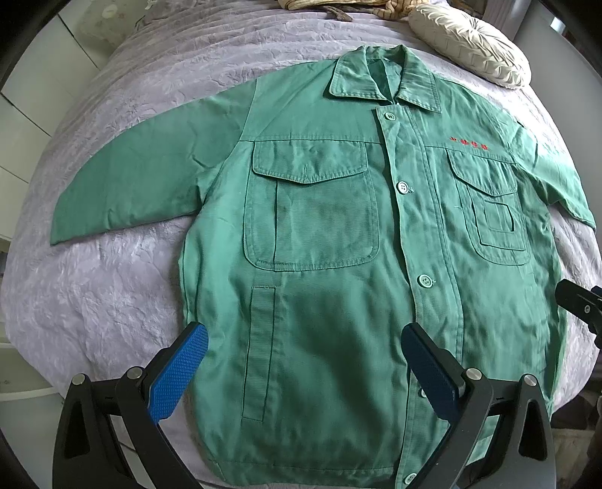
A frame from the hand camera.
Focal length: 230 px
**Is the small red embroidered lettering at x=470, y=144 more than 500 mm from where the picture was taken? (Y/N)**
N

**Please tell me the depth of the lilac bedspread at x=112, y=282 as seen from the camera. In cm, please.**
22.6

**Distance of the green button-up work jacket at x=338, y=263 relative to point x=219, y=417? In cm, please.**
19.6

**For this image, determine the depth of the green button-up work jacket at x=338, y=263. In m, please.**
0.209

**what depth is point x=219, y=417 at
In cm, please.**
18.1

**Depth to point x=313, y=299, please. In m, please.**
0.200

